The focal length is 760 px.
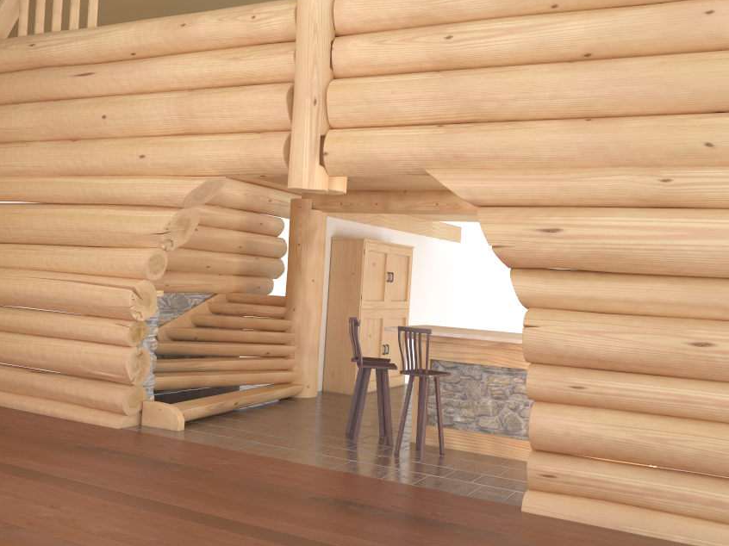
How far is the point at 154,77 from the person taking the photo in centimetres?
832

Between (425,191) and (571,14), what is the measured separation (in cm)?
433

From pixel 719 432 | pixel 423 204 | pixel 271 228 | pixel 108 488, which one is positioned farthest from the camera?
pixel 271 228

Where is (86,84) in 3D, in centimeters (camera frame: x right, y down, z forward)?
(-319, -216, 882)

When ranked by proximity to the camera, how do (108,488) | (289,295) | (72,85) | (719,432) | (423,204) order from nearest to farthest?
(719,432) < (108,488) < (72,85) < (423,204) < (289,295)

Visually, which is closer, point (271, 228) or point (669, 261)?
point (669, 261)

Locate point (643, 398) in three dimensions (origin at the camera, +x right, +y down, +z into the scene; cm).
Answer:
(211, 95, 576)

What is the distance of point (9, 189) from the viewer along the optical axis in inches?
368

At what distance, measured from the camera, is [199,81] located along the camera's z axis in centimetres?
809

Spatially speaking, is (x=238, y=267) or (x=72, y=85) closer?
(x=72, y=85)

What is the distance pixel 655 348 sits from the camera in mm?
5704

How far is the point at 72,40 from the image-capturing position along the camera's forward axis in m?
8.89

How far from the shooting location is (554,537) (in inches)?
215

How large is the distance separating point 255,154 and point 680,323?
13.8 ft

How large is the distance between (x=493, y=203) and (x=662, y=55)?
68.4 inches

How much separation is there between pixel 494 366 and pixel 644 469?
2.47 m

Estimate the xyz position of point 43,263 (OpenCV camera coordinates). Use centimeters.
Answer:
(-380, -12, 909)

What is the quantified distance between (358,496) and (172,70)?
16.0 feet

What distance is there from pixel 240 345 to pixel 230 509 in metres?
5.14

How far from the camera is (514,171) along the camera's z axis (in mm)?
6386

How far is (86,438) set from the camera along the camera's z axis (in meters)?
7.70

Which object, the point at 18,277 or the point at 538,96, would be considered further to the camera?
the point at 18,277

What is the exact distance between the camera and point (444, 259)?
52.9 ft
